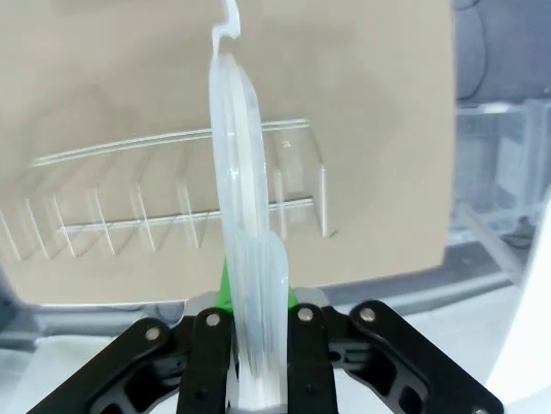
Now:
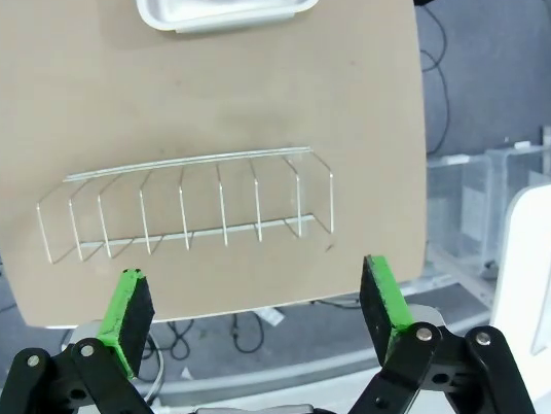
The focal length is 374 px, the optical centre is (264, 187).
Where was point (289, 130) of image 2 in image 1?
[277, 99]
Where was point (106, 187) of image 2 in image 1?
[75, 171]
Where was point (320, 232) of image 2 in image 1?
[317, 218]
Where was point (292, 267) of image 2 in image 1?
[285, 256]
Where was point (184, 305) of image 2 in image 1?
[167, 292]
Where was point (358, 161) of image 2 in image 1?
[365, 136]
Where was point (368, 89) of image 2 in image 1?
[380, 46]
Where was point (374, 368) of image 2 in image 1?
hidden
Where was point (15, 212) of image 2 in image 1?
out of view
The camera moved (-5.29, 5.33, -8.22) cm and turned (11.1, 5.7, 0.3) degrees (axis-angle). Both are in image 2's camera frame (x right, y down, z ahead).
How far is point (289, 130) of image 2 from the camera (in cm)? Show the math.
Match in image 1: (277, 99)
Lens distortion: small
With the camera's turn undone = (277, 99) rotated by (-11.1, -5.7, -0.3) degrees = (240, 173)
Parallax in x = 240 - 289 = -49 px
Pixels from centre = 240 - 264 = -24 px
Depth = (focal length * move right - pixels from centre * move ahead) / parallax = (374 * (-5.29) - (-24) * (-8.22)) / (-49) = (-1978.46 - 197.28) / (-49) = -2175.74 / (-49) = 44.4 cm
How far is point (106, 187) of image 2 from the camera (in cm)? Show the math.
Match in image 1: (75, 171)
Lens distortion: too large to triangulate
Depth by eye ~ 42.6 cm
